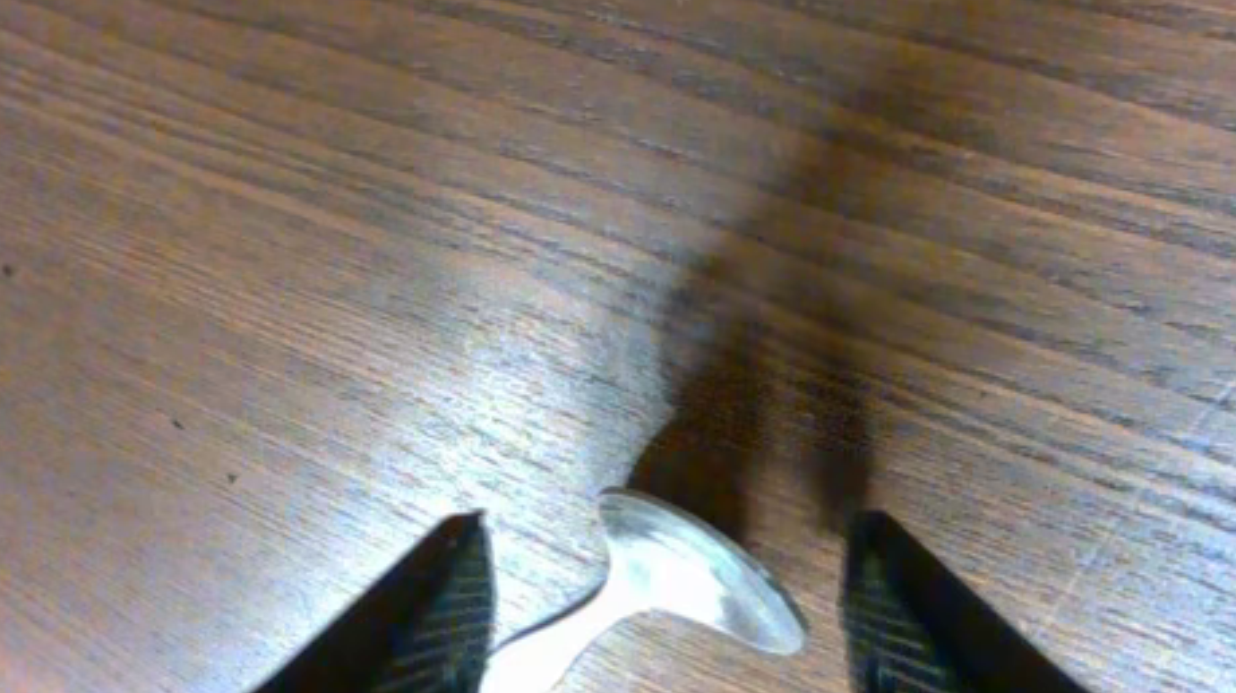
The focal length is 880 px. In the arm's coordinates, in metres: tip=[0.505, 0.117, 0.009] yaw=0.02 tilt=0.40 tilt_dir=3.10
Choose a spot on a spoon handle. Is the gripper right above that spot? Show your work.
Spoon handle: pixel (538, 654)
Where the gripper would land: (713, 479)
Error right in the picture ≈ -0.028 m
Error up in the picture ≈ -0.043 m
Picture right, in the arm's axes = (cos(yaw), sin(yaw)) = (cos(0.02), sin(0.02)) = (1.000, 0.020)
Picture up, in the arm's axes = (-sin(yaw), cos(yaw)) = (-0.020, 1.000)
Move = error right × picture right + error up × picture up = -0.028 × (1.000, 0.020) + (-0.043) × (-0.020, 1.000) = (-0.027, -0.044) m
Target = tip + move = (0.505, 0.117) + (-0.027, -0.044) = (0.478, 0.073) m
Distance to move = √((-0.027)² + (-0.044)²) = 0.052 m
Lined up (within 0.02 m)? 0.052 ≥ 0.02, so no
